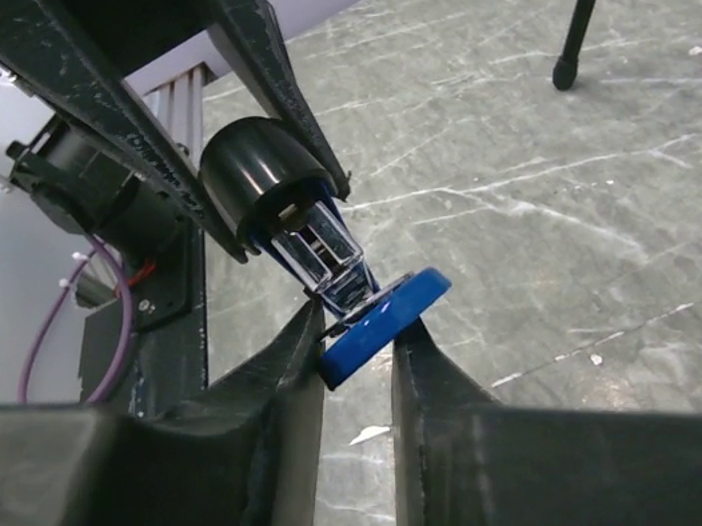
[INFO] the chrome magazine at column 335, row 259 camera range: 4.9 inches
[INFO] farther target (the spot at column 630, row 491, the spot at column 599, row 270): the spot at column 599, row 270
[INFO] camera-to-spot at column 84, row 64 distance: 4.7 inches
